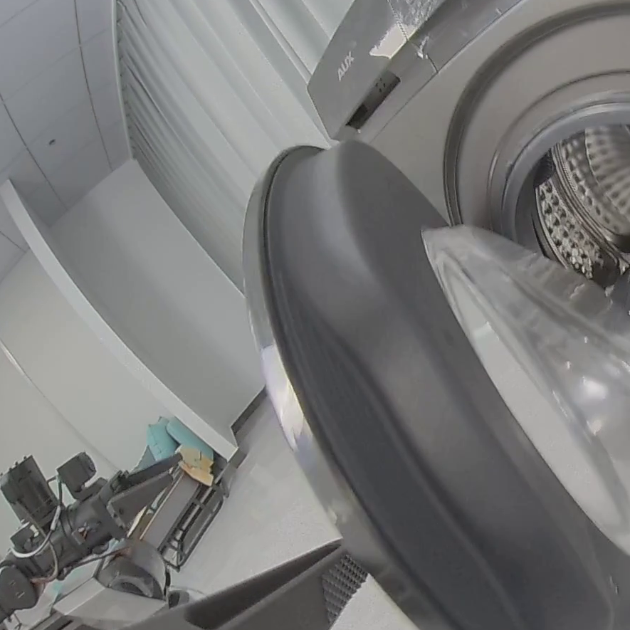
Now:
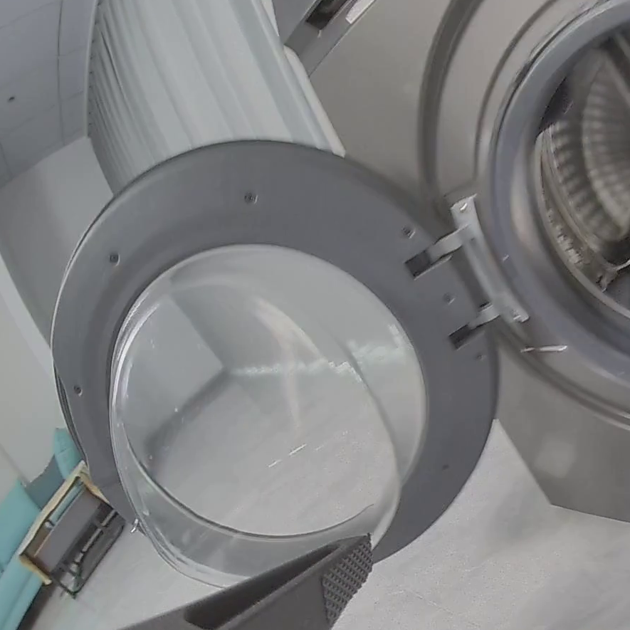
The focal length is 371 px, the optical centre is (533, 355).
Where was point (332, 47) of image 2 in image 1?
[372, 139]
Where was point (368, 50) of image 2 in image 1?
[398, 145]
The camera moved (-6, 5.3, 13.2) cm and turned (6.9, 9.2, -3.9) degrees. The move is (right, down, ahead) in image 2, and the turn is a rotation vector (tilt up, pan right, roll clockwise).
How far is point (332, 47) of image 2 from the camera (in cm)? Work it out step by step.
Same point in image 1: (372, 139)
Lens distortion: too large to triangulate
Depth by eye: about 25.3 cm
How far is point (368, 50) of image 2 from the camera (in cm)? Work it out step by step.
Same point in image 1: (398, 145)
Lens distortion: too large to triangulate
Depth by eye: about 24.4 cm
